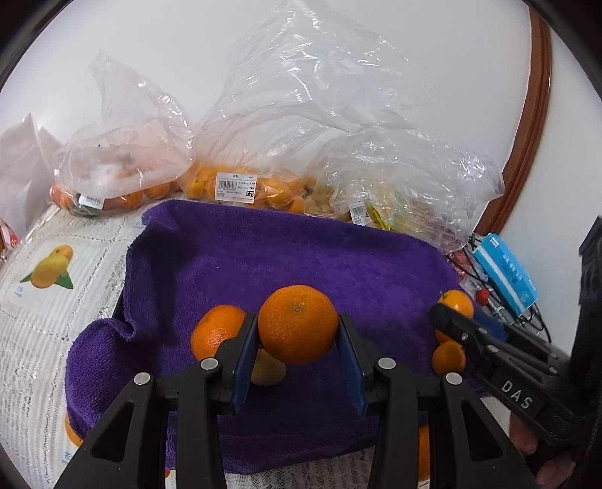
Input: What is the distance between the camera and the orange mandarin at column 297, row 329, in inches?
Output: The distance between the lens and the orange mandarin at column 297, row 329 is 3.8 in.
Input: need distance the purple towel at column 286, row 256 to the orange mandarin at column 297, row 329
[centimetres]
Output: The segment joining the purple towel at column 286, row 256 and the orange mandarin at column 297, row 329 has a length of 14.5 cm.
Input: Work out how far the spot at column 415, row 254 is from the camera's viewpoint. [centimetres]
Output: The distance from the camera to the spot at column 415, row 254 is 28.1 cm.
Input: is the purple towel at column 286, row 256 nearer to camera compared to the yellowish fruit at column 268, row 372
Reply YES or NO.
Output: NO
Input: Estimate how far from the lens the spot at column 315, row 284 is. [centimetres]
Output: Relative to the camera, the spot at column 315, row 284 sits at a depth of 21.8 cm.
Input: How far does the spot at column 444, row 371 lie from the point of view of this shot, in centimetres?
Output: The z-distance from the camera to the spot at column 444, row 371 is 15.2 cm.
